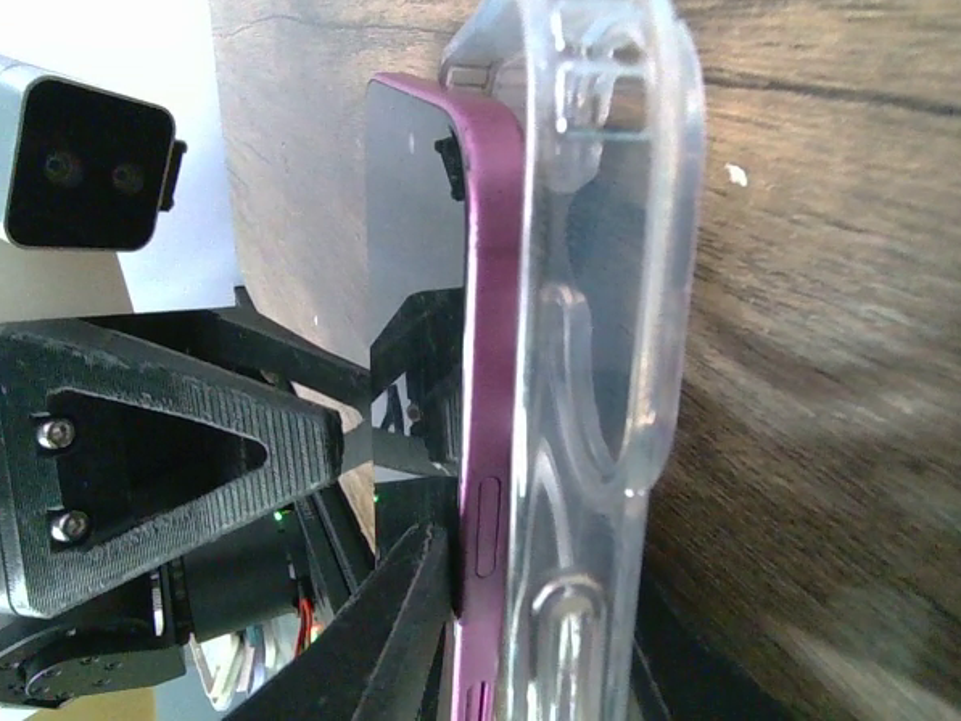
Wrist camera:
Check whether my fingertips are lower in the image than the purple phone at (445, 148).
Yes.
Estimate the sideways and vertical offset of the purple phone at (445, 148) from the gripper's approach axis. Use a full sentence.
In the gripper's frame, pointing the fingers straight at the purple phone at (445, 148) calls for a shift of 9 mm to the left and 59 mm up.
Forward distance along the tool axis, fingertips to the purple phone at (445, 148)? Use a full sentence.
The purple phone at (445, 148) lies ahead of the gripper tips, along the gripper axis, by 10 mm.
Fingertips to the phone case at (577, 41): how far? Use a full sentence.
Measured from the fingertips, the phone case at (577, 41) is 72 mm away.
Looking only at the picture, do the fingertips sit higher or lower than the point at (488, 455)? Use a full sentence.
The fingertips are lower in the picture.
